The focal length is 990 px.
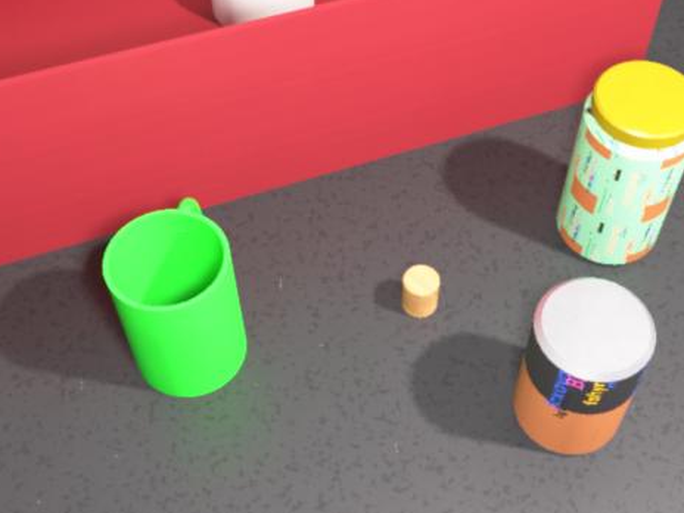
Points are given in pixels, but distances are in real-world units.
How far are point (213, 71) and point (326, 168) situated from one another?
15.4 centimetres

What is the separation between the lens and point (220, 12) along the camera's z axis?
2.940 feet

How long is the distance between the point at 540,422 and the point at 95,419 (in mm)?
299

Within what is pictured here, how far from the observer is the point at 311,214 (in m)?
0.783

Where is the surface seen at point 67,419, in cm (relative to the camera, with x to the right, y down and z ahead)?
(-18.6, 11.0, 68.4)

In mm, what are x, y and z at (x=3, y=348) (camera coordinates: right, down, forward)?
(-239, 65, 718)

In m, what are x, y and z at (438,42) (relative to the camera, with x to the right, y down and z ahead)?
(0.072, -0.160, 0.732)

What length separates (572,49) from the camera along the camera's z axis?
2.597 ft

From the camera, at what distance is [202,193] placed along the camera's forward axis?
0.775 metres

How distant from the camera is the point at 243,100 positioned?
712 mm

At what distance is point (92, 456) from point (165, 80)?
255mm

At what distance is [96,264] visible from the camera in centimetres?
75.9

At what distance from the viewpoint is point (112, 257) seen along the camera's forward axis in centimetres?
63.3

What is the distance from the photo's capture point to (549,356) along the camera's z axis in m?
0.583

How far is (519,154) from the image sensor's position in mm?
817
